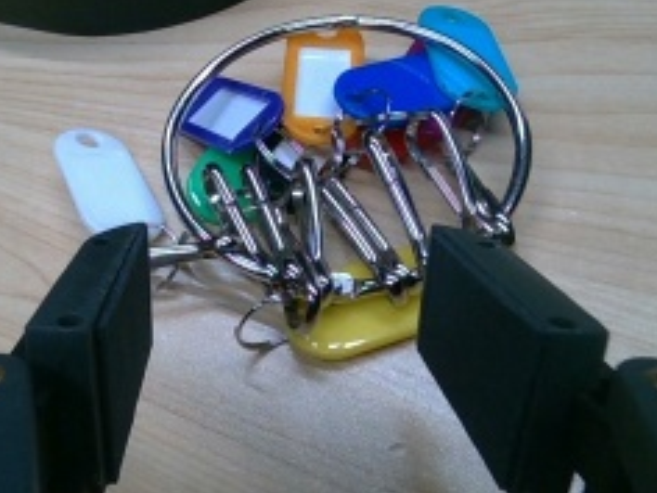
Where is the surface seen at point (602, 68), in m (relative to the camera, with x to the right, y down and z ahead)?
(0.076, -0.050, 0.184)

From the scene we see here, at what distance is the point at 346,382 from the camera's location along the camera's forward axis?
0.423 ft

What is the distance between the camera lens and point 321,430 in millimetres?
123

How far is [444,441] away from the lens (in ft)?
0.399

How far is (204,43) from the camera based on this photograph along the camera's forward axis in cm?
20.3

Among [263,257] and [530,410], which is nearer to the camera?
[530,410]

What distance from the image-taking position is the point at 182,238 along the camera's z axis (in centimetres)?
14.7

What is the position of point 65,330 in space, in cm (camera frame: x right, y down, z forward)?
(-3.0, 1.0, 6.6)

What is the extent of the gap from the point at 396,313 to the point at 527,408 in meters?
0.057

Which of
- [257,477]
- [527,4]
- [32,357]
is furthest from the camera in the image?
[527,4]

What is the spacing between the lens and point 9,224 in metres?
0.159

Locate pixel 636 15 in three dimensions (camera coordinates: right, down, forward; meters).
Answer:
(0.091, -0.069, 0.197)

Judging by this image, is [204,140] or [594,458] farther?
[204,140]

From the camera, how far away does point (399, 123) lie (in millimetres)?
151

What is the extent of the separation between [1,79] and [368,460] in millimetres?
177

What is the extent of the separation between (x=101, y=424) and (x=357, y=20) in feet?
0.450

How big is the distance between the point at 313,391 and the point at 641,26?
0.491ft

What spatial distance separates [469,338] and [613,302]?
0.212ft

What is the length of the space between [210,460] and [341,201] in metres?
0.064

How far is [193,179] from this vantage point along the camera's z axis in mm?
156

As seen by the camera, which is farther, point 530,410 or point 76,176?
point 76,176

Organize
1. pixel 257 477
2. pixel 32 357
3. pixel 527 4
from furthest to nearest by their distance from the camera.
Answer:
pixel 527 4 → pixel 257 477 → pixel 32 357

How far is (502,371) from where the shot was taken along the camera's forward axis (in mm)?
81
